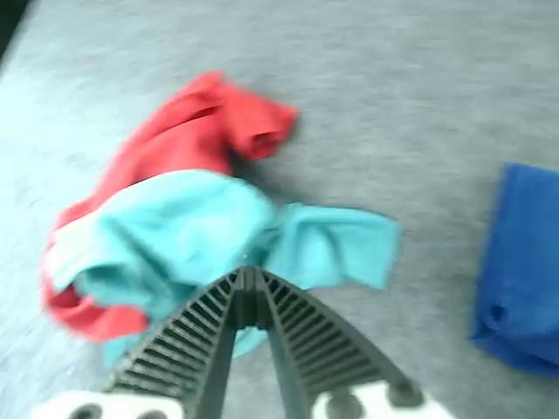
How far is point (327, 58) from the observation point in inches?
14.91

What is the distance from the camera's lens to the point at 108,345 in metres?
0.33

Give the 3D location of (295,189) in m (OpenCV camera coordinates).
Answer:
(0.015, -0.018, 0.343)

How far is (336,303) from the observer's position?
12.10 inches

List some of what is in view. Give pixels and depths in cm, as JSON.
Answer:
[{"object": "teal shirt", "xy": [174, 231], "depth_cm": 25.9}, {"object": "blue shirt", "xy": [523, 278], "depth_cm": 27.0}, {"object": "red shirt", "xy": [196, 131], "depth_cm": 29.5}]

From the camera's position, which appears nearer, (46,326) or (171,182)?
(171,182)

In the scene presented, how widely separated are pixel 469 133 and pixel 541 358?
177 millimetres

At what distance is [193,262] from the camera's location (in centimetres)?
24.8

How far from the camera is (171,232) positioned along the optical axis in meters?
0.26

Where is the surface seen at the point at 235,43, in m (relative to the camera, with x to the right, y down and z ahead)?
(-0.044, -0.172, 0.406)

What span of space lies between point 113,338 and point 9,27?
42.9cm

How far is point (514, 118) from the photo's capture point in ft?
1.08

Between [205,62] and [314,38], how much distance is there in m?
0.11

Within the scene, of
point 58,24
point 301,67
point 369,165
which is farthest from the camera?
point 58,24

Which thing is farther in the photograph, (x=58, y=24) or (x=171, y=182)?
(x=58, y=24)

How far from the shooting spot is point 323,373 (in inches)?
3.35

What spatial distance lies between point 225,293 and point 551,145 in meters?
0.32

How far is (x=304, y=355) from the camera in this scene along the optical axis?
91mm
